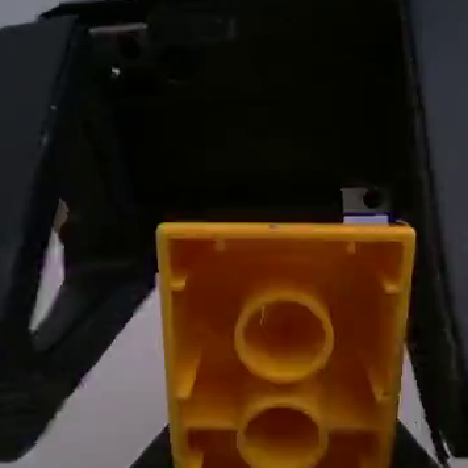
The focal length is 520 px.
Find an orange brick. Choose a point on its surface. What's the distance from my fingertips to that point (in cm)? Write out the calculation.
Where the fingertips would meet: at (283, 444), depth ~ 9.5 cm
Orange brick: at (283, 392), depth ~ 7.1 cm
Forward = object depth - fingertip depth = 7.1 - 9.5 = -2.4 cm
Right of the fingertips ~ 0.0 cm
Down from the fingertips ~ -1.6 cm
Distance = sqrt(forward**2 + right**2 + down**2) = sqrt((-2.4)**2 + 0.0**2 + (-1.6)**2) = 2.9 cm
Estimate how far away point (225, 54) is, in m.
0.107
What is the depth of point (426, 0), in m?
0.093
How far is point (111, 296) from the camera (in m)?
0.109
